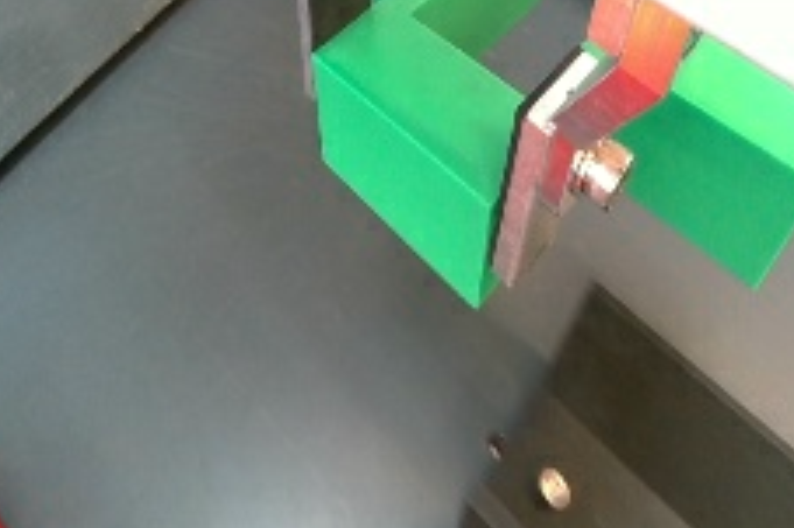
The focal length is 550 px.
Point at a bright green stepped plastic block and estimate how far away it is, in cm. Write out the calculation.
Position in the image: (410, 120)
Edge pixels: (315, 59), (512, 89)
Size in the image = √((512 - 315)² + (89 - 59)²) = 199 px
Physical size ≈ 5.5 cm
Depth = focal length × physical size / size in the image = 550 × 5.5 / 199 = 15.2 cm
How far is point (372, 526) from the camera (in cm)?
22.2
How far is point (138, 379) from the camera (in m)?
0.25
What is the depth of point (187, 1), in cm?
34.0
